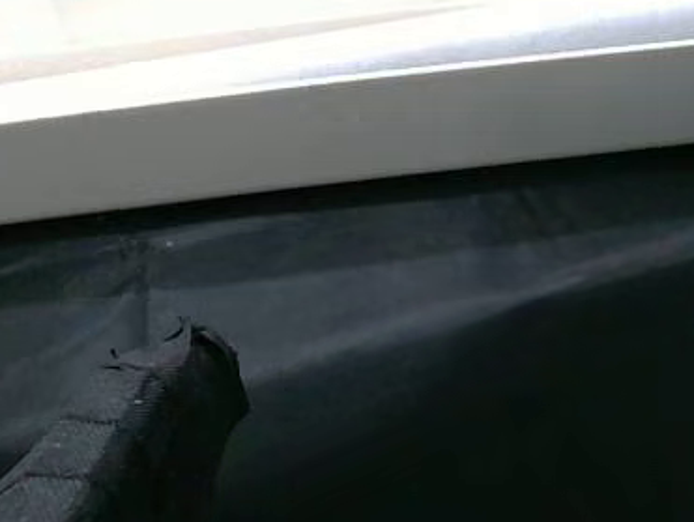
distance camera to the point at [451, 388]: 0.18 m
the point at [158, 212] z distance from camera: 0.24 m
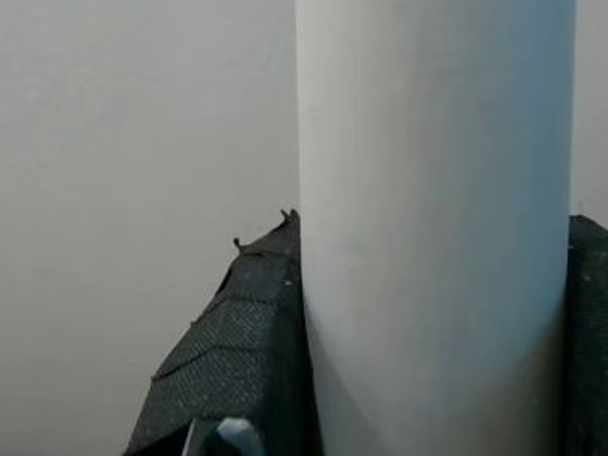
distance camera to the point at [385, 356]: 0.07 m
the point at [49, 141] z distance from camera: 0.39 m
